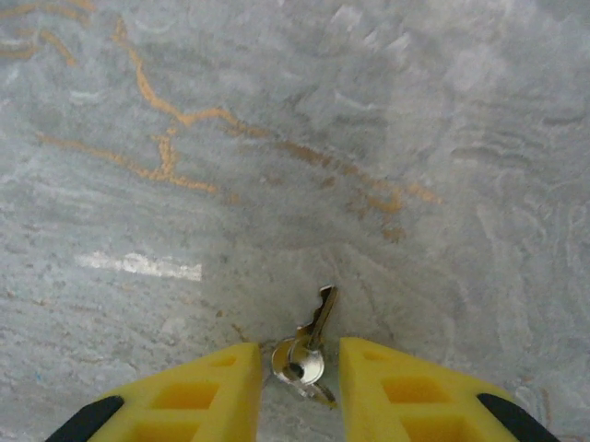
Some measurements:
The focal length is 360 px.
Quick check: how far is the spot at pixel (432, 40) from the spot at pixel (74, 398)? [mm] 130 millimetres
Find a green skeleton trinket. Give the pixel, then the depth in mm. not in the image
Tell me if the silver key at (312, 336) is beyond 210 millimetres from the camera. nope
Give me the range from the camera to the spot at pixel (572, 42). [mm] 69 millimetres
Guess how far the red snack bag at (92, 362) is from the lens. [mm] no red snack bag visible
